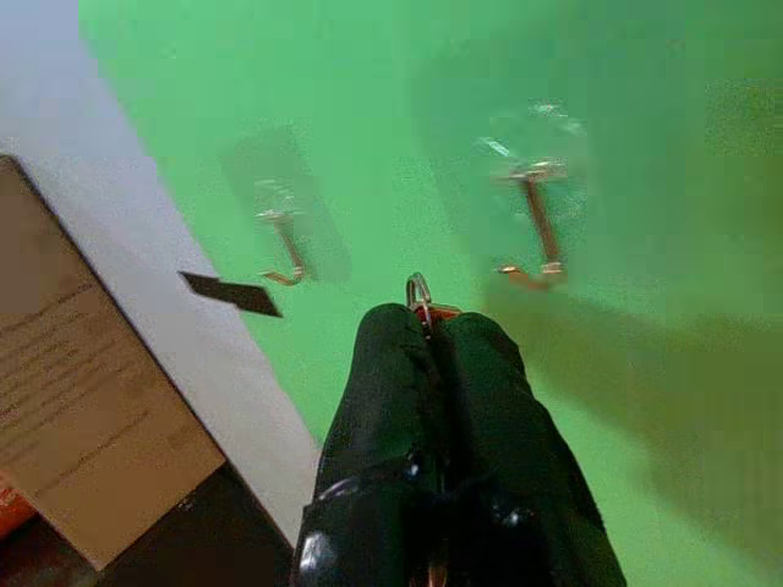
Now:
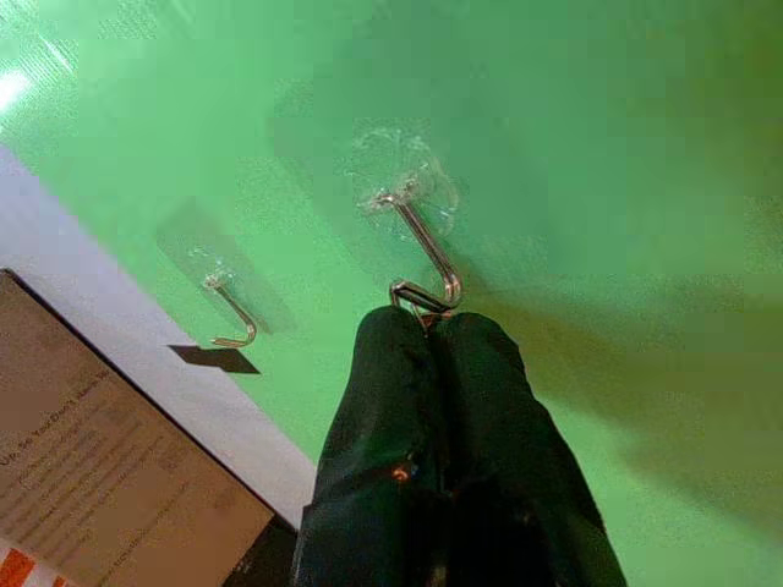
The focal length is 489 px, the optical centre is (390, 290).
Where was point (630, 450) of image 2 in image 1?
[659, 457]
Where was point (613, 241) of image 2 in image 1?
[734, 261]
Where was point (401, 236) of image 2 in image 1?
[516, 213]
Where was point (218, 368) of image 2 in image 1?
[231, 304]
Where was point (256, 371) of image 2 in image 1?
[278, 314]
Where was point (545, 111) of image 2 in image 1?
[719, 129]
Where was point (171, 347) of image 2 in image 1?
[183, 274]
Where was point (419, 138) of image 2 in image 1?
[577, 123]
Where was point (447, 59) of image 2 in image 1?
[641, 58]
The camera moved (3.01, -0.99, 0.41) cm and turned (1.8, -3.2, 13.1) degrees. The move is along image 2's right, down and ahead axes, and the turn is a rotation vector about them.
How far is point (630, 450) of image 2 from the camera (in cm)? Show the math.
In image 1: (659, 457)
Lens distortion: small
Corrected for the turn = (659, 457) rotated by (-1.8, 3.2, -13.1) degrees = (733, 409)
Disparity in x = 733 - 630 = 103 px
Pixels from centre = 733 - 390 = 343 px
Depth = (focal length * move right - pixels from centre * move ahead) / disparity = (489 * 3.01 - 343 * 0.41) / 103 = (1471.89 - 140.63) / 103 = 1331.26 / 103 = 12.9 cm
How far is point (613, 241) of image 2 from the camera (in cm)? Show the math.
In image 1: (734, 261)
Lens distortion: small
Corrected for the turn = (734, 261) rotated by (-1.8, 3.2, -13.1) degrees = (760, 192)
Disparity in x = 760 - 613 = 147 px
Pixels from centre = 760 - 390 = 370 px
Depth = (focal length * move right - pixels from centre * move ahead) / disparity = (489 * 3.01 - 370 * 0.41) / 147 = (1471.89 - 151.7) / 147 = 1320.19 / 147 = 9.0 cm
